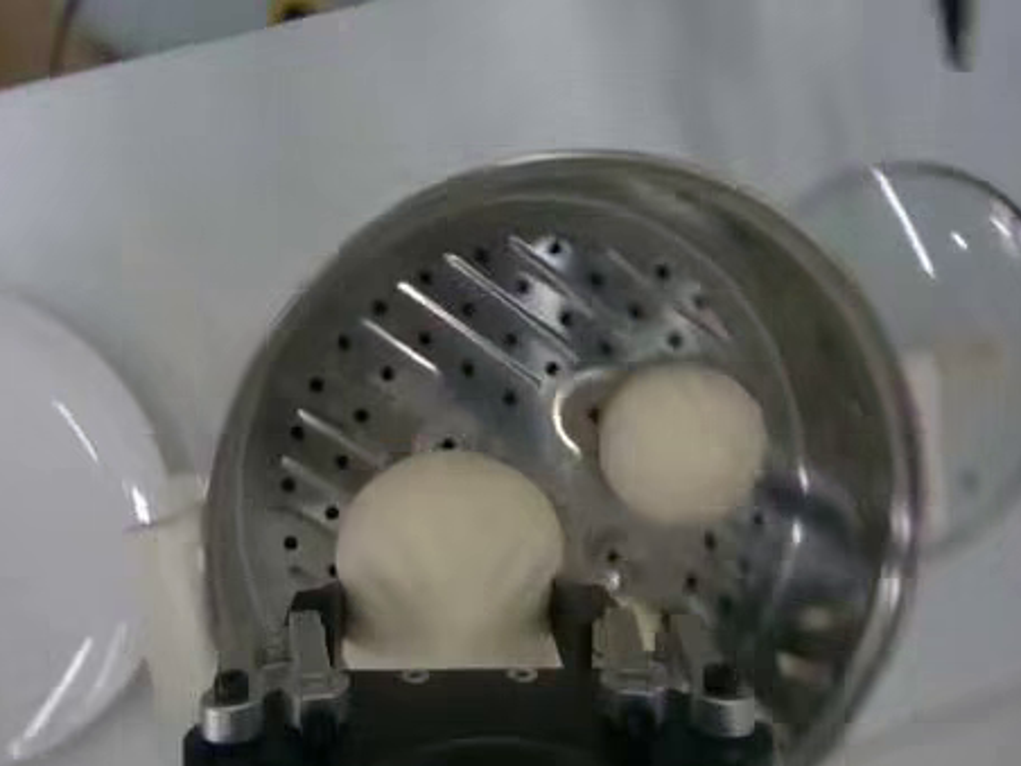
### Teleop here, how wide is the smooth cream-white bun at <685, 432> so I can set the jaws?
a. 7.3 cm b. 11.8 cm c. 4.6 cm
a. 7.3 cm

